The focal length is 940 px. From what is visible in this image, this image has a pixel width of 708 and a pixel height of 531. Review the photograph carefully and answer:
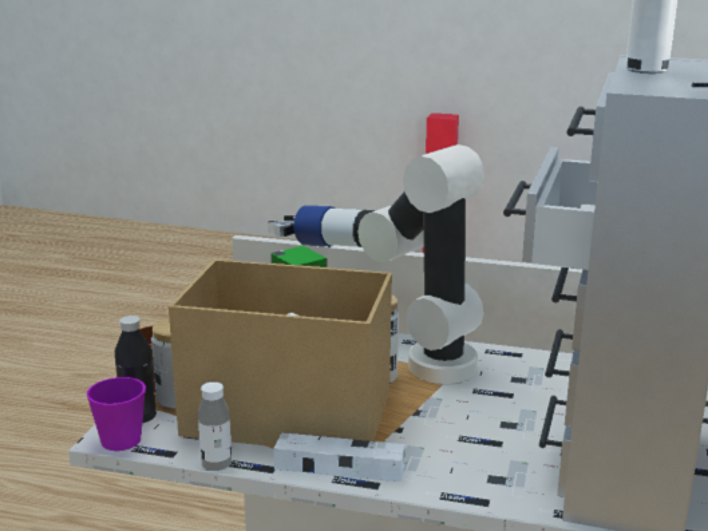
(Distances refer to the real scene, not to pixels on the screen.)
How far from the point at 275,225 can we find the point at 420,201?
37.7 cm

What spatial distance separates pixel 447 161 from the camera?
150.6 centimetres

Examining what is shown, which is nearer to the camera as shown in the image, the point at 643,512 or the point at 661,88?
the point at 661,88

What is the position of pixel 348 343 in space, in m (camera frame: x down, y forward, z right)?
(0.111, 1.344, -0.008)

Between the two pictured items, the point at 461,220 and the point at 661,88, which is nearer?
the point at 661,88

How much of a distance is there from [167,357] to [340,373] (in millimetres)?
307

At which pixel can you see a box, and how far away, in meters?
(340,456), 1.349 meters

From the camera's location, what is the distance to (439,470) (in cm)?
137.6

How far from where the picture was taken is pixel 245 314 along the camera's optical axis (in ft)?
4.465

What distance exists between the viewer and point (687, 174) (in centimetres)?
105.6

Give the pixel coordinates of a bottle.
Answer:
[214,428]

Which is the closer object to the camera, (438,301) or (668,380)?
(668,380)

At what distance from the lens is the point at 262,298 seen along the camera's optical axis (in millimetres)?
1566

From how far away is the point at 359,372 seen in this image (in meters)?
1.358

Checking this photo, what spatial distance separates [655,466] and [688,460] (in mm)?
42

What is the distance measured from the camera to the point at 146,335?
64.16 inches

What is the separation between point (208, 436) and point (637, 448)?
1.952ft

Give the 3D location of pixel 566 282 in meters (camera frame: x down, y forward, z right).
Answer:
(0.035, 1.856, 0.422)

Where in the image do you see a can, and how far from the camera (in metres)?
(652, 16), 1.146 metres

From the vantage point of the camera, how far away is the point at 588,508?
124.3 centimetres
